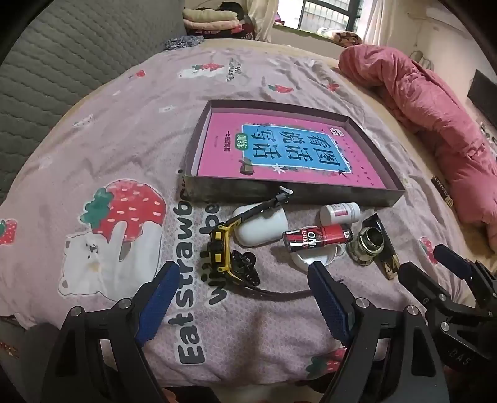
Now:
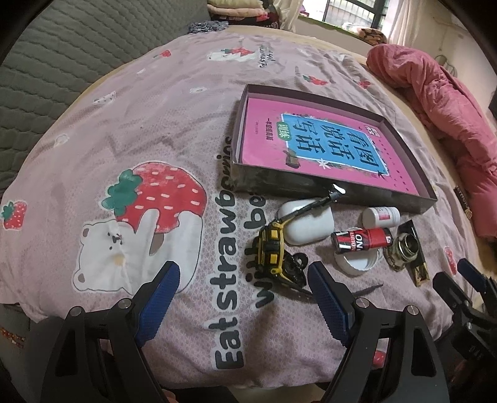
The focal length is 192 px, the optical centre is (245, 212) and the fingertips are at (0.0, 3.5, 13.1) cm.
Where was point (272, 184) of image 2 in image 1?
[225, 192]
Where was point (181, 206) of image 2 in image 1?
[145, 217]
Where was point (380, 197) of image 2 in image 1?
[338, 194]
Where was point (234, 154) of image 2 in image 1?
[187, 168]
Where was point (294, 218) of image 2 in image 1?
[242, 220]
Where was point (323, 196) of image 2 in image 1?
[271, 198]
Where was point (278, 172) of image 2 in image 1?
[231, 181]
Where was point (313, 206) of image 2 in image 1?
[262, 209]
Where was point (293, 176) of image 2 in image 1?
[246, 182]
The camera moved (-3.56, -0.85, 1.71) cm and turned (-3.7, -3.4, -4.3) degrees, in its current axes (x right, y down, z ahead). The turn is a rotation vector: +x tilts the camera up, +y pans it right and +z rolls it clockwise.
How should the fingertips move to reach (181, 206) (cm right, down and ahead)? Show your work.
In image 1: (145, 217)
Lens distortion: too large to triangulate
Estimated depth: about 18.0 cm
Right of the camera: about -6.2 cm
Down from the camera: about -0.6 cm
From the fingertips = (right, down, depth) - fingertips = (-6.2, -0.6, 18.0) - (0.0, 3.5, 13.1) = (-6.2, -4.1, 4.9) cm
Between the fingers? no
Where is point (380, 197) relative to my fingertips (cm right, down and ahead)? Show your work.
In image 1: (338, 194)
Lens distortion: too large to triangulate
Estimated depth: about 18.4 cm
Right of the camera: about 15.9 cm
Down from the camera: about -1.8 cm
From the fingertips = (right, down, depth) - fingertips = (15.9, -1.8, 18.4) - (0.0, 3.5, 13.1) = (15.9, -5.3, 5.3) cm
Between the fingers? no
